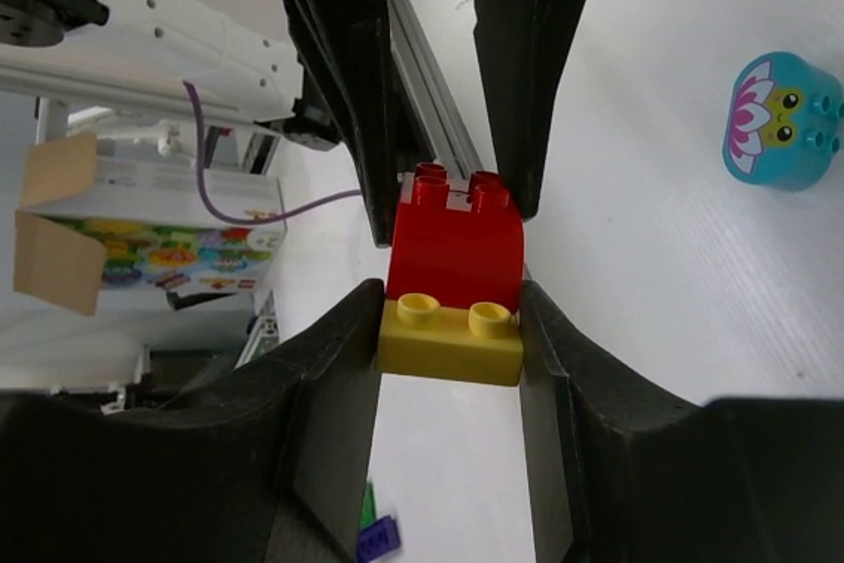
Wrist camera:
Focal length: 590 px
Checking: how far is the yellow brick from my camera right now (inches)? Answer: 4.8 in
In the actual world, the red lego at column 459, row 234 is how far from the yellow brick at column 426, row 338 (inches)? Answer: 1.2 in
Looking at the red lego, how wide is it (inches)? Answer: 1.2 in
